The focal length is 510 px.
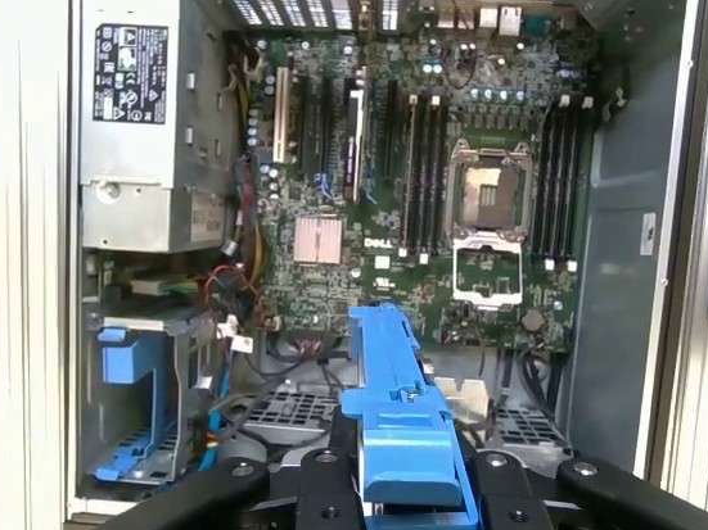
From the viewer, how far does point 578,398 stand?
1.529 ft

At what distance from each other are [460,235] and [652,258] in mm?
166

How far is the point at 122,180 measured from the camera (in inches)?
13.63

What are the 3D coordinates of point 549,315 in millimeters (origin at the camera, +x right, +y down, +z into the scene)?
(187, 48, 487)

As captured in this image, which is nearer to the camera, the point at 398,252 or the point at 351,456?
the point at 351,456

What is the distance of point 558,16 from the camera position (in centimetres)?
44.6

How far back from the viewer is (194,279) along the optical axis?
445 mm

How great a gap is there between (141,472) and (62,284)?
15.5 cm

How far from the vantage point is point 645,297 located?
0.358 m

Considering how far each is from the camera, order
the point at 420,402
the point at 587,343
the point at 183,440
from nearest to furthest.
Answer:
the point at 420,402, the point at 183,440, the point at 587,343

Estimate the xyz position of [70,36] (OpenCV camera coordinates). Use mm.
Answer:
(-190, -153, 338)

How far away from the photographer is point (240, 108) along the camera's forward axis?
470 millimetres

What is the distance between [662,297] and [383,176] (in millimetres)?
251

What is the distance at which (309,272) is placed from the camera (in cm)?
49.5

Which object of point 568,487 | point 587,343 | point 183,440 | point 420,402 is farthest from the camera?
point 587,343

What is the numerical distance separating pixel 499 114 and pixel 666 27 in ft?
0.483

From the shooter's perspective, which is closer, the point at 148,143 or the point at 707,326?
the point at 148,143

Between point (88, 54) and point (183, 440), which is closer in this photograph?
point (88, 54)

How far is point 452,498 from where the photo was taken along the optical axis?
0.100 meters

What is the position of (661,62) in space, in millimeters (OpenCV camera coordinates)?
(214, -142, 355)

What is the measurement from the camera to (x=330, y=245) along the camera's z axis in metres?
0.484

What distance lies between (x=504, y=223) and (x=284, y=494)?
16.18 inches

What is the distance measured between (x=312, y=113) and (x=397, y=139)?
0.274 ft
